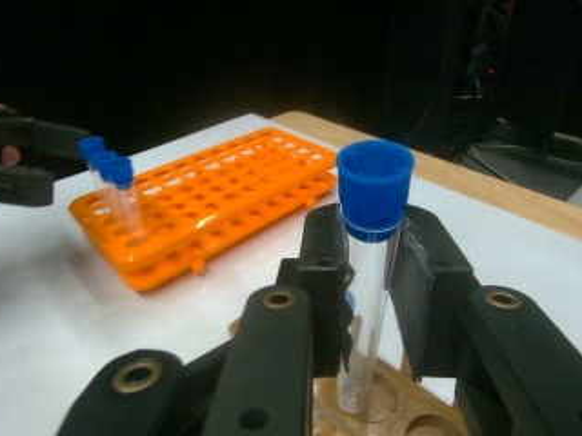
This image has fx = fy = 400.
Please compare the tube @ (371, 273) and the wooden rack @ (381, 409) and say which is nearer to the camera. the tube
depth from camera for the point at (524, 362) about 5.1 cm
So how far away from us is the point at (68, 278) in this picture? about 36.8 cm
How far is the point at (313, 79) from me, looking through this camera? about 172.4 cm
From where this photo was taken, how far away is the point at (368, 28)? about 144.7 cm
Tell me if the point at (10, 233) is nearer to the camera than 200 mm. no
